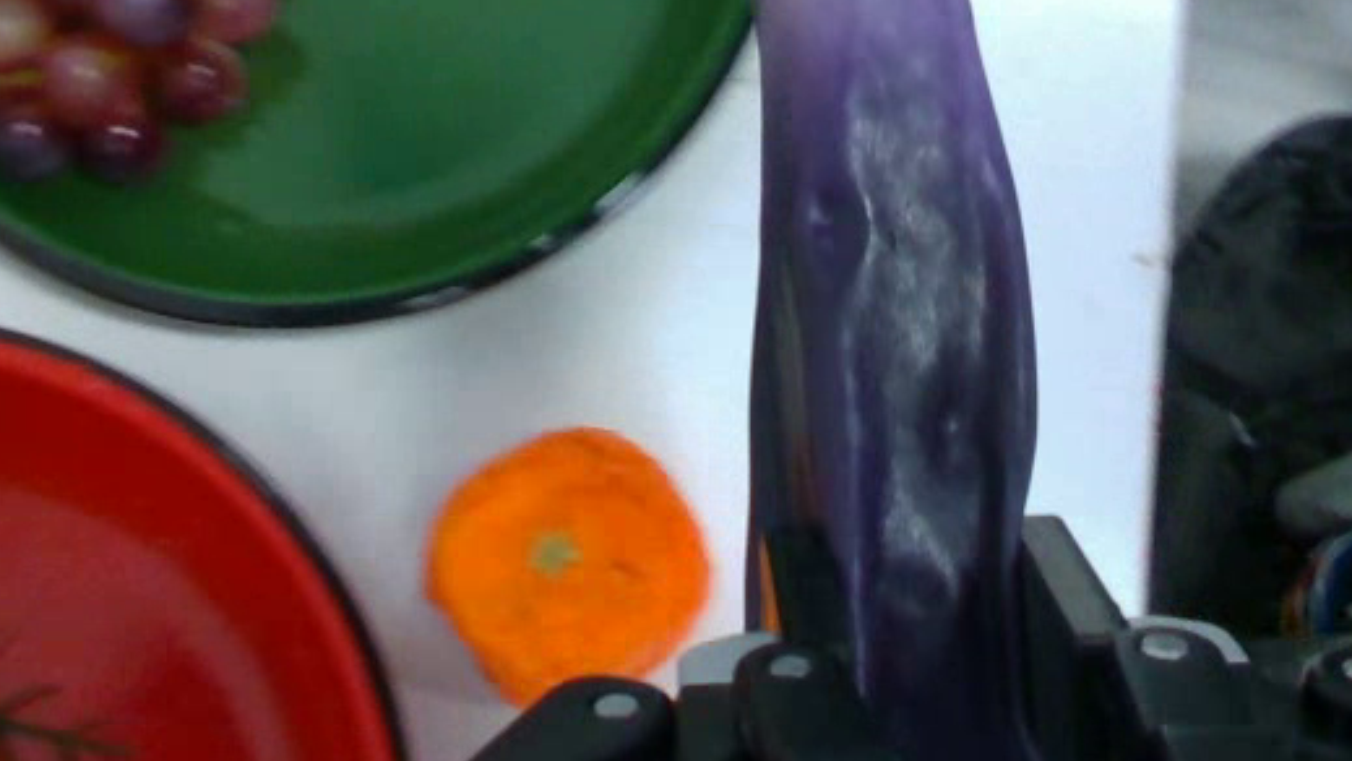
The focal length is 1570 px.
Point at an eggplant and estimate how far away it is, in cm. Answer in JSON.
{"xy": [894, 366], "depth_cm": 18.4}
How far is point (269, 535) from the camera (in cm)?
33.1
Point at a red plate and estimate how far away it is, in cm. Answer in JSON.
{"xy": [27, 509], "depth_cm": 35.7}
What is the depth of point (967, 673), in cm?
18.2
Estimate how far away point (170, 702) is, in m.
0.355
